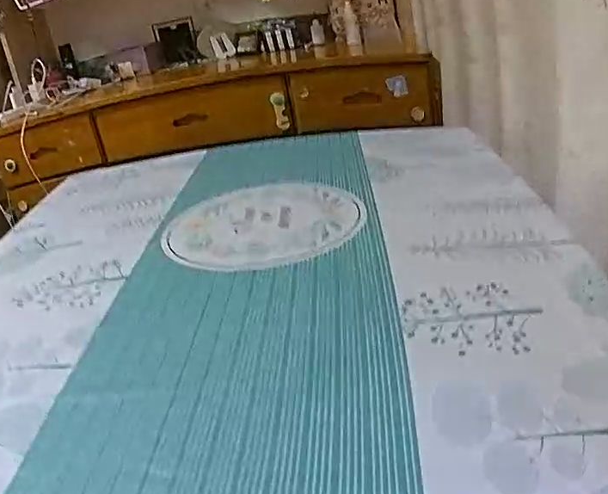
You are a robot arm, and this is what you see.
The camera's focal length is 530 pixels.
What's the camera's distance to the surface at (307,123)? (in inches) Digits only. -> 49.5
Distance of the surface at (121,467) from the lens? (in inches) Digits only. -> 10.0
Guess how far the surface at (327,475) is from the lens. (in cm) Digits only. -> 24.2
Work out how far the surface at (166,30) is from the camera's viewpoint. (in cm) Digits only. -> 157.1
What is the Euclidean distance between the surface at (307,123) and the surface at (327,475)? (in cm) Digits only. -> 109.5
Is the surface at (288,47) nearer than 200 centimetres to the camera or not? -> yes
